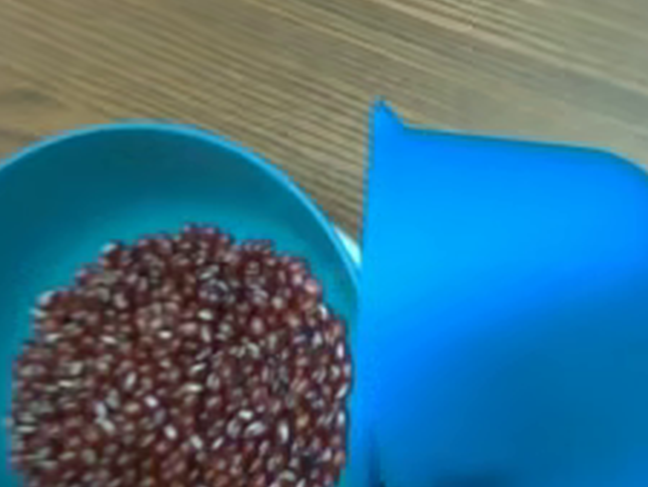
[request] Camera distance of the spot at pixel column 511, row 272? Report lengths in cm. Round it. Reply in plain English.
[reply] The range from the camera to the spot at pixel column 511, row 272 is 11 cm.
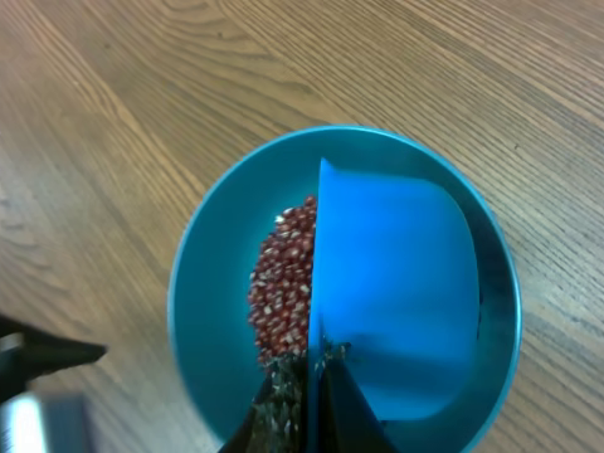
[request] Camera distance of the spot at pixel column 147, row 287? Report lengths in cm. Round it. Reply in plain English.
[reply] The range from the camera to the spot at pixel column 147, row 287 is 35 cm.
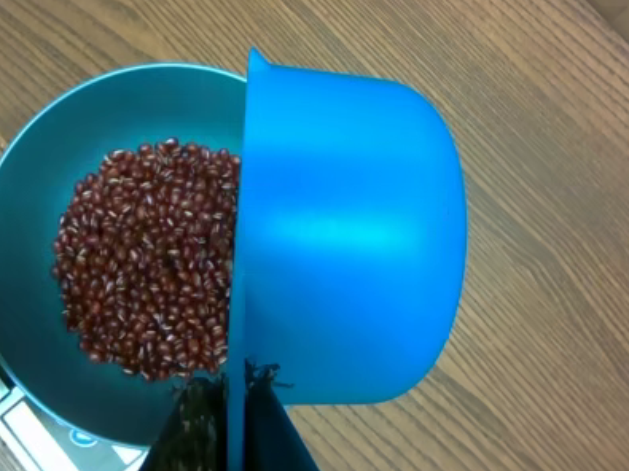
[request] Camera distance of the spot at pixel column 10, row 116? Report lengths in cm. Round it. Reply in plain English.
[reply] The range from the camera to the spot at pixel column 10, row 116 is 30 cm.
